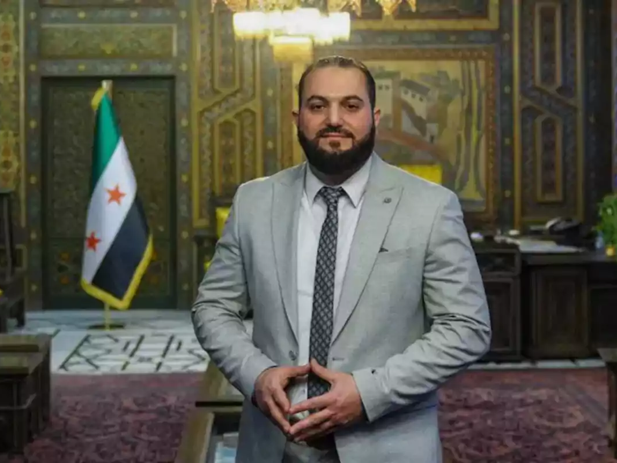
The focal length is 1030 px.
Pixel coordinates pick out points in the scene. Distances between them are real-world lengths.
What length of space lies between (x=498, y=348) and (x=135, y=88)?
4.22m

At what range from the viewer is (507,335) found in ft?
23.1

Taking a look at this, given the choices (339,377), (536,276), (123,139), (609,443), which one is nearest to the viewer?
(339,377)

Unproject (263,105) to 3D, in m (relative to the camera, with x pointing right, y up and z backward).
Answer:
(-0.40, 1.12, -9.24)

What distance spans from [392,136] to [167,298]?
251cm

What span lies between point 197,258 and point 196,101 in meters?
1.40

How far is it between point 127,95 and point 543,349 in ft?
14.6

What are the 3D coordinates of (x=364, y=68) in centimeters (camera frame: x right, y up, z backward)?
(10, 30, -193)

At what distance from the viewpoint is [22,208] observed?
9.19 meters

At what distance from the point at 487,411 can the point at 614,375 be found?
1025mm

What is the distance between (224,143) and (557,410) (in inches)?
175

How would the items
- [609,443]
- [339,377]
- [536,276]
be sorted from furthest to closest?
[536,276] > [609,443] > [339,377]

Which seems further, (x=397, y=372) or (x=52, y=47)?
(x=52, y=47)

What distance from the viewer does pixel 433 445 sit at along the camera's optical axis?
1.95 m

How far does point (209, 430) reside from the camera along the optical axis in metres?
3.25

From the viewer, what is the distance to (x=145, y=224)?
8.39 m

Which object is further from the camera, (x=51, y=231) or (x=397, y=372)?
(x=51, y=231)

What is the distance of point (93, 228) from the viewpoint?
8.30 metres

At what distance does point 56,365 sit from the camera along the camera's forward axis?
23.2ft

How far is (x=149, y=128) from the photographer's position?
9369 millimetres

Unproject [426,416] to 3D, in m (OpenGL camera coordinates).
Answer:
(0.22, -0.35, -1.95)

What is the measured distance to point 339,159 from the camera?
1.89m

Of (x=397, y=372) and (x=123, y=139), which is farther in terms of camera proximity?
(x=123, y=139)
